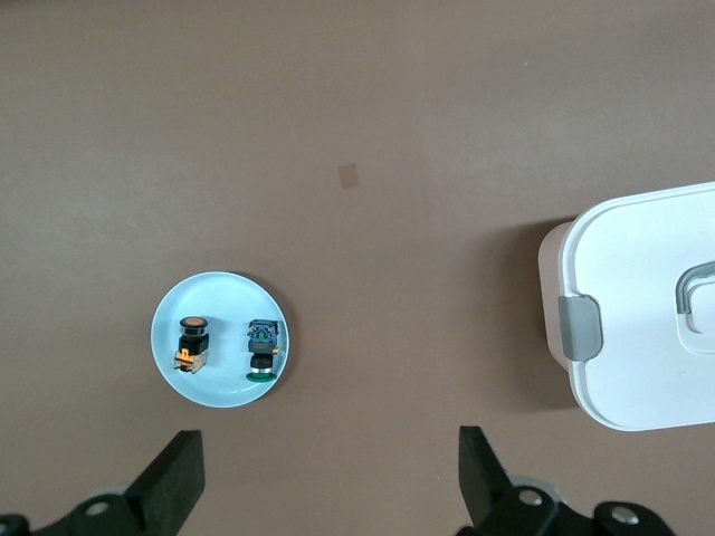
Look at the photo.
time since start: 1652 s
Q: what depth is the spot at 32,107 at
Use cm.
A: 56.4 cm
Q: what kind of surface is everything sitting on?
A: it's a plain, smooth brownish-grey surface.
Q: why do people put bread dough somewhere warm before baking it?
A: the warmth helps the yeast work so the dough rises.
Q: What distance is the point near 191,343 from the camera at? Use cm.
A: 55.1 cm
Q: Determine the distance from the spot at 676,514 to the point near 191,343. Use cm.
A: 69.6 cm
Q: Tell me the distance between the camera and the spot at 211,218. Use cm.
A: 57.1 cm
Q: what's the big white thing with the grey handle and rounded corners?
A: it looks like a lidded storage container with a grey clasp.
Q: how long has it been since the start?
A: 1652 seconds
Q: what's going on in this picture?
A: two small parts sit on a light blue plate on a brownish surface, with a white-lidded container off to the right and dark gripper fingers at the bottom.
